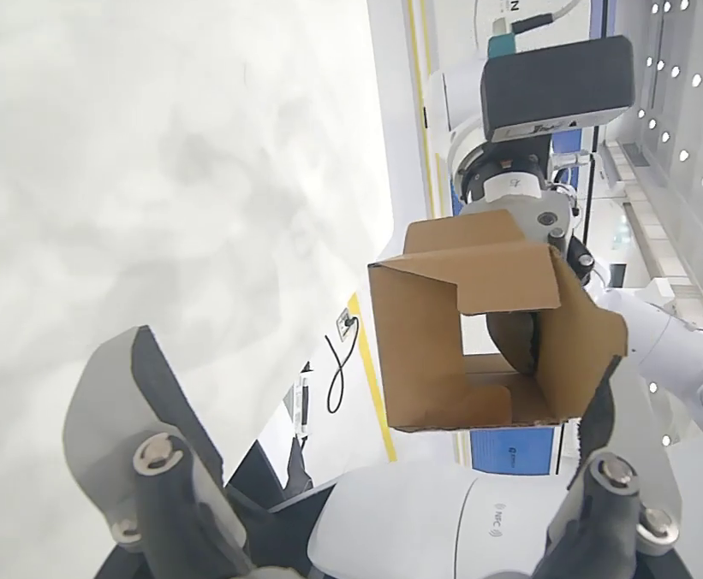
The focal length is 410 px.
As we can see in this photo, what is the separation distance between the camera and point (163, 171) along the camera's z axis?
0.313 meters

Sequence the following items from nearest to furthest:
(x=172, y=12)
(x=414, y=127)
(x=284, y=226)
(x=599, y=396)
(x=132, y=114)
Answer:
(x=599, y=396) → (x=132, y=114) → (x=172, y=12) → (x=284, y=226) → (x=414, y=127)

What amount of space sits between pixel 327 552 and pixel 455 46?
305.8cm

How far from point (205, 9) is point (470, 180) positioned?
247 millimetres

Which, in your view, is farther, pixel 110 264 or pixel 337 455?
pixel 337 455

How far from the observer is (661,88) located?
6.344 metres

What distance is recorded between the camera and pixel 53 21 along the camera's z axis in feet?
0.793

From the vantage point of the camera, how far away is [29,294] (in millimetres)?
231

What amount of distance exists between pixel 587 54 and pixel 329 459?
70.68 inches

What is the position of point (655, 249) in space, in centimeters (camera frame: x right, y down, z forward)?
(454.3, -64.0, 573.7)

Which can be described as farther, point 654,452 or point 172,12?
point 172,12

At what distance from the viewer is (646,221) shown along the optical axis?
19.771ft

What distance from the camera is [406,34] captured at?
2740 millimetres

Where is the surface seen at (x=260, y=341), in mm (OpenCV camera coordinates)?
(-92, 53, 423)

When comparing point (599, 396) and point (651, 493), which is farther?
point (599, 396)

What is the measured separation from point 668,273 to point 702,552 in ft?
22.185

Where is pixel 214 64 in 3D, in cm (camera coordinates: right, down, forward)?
(-11.0, -18.1, 35.8)

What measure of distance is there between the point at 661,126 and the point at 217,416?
27.897 feet

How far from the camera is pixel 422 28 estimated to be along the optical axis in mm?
2790

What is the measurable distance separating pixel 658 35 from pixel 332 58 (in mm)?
8224

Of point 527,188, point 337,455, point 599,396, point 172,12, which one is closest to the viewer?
point 599,396

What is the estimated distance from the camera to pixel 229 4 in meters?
0.370

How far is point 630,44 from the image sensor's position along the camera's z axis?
17.5cm
